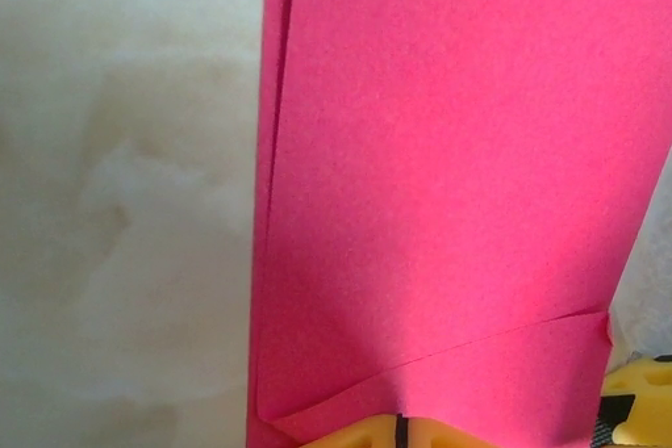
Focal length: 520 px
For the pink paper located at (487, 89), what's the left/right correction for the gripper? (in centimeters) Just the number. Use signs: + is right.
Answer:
1.3
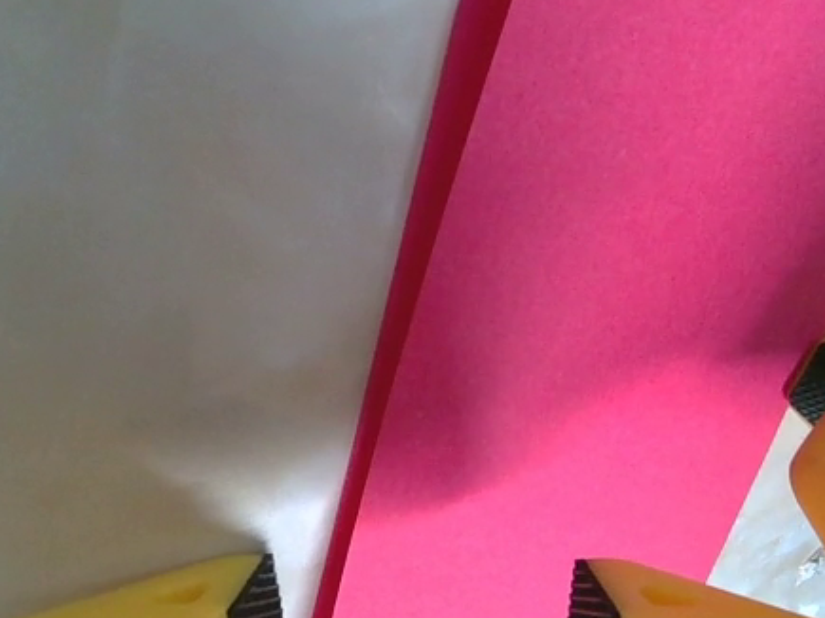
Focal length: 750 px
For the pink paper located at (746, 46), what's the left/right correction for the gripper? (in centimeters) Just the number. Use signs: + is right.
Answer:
3.8
